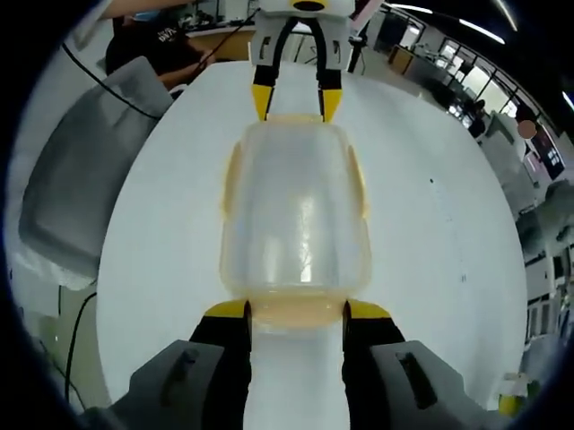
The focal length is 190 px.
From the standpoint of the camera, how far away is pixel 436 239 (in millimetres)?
255

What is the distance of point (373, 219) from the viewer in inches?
9.96

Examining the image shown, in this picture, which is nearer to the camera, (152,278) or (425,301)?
(152,278)

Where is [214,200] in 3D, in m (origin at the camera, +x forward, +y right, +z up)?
(0.234, -0.104, 0.023)

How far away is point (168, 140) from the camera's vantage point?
273mm

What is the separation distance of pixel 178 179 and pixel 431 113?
0.85 metres

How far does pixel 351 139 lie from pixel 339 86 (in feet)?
0.59

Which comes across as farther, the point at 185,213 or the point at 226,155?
the point at 226,155

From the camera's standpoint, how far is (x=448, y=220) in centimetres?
27.9

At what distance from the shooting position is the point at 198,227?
0.21m

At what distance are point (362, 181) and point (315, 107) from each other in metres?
0.20

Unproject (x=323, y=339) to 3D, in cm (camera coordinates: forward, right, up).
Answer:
(17.8, 3.3, -13.6)

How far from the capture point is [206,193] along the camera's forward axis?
9.32 inches

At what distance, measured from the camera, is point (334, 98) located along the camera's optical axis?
0.17 metres

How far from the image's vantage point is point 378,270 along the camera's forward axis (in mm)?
221

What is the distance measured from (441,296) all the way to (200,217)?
1.222ft

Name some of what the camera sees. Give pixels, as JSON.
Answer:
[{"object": "dark shirt", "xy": [152, 45]}, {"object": "grey chair", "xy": [81, 188]}, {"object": "clear plastic food container", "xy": [295, 215]}]

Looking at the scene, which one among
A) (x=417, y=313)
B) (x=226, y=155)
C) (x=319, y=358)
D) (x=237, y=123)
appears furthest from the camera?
(x=237, y=123)
